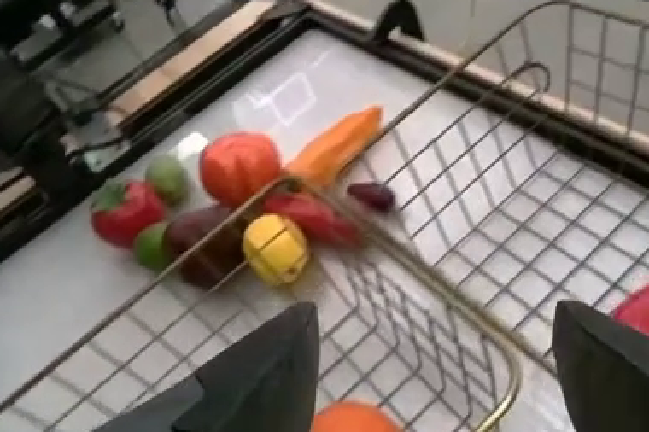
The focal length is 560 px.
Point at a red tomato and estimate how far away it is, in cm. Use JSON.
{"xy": [127, 205], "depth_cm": 54.8}
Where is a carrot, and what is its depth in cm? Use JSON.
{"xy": [323, 151], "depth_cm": 53.7}
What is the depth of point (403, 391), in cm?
39.4
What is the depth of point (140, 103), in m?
0.76
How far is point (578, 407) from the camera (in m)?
0.10
